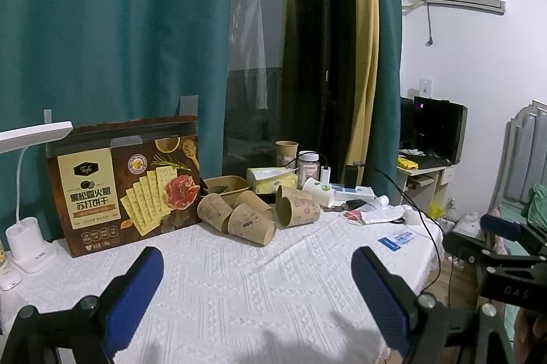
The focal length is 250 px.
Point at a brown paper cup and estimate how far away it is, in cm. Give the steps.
Position in the image: (246, 224)
Edge pixels: (244, 238), (259, 214)
Size in the image = √((259 - 244)² + (238 - 214)²) = 28 px
Actual size ≈ 5.7 cm
Depth = focal length × actual size / size in the image = 250 × 5.7 / 28 = 50.9 cm
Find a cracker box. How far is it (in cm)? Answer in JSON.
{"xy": [126, 182], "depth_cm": 45.0}
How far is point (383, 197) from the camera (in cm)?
67.1
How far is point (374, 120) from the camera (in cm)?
111.8
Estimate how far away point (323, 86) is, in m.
1.199
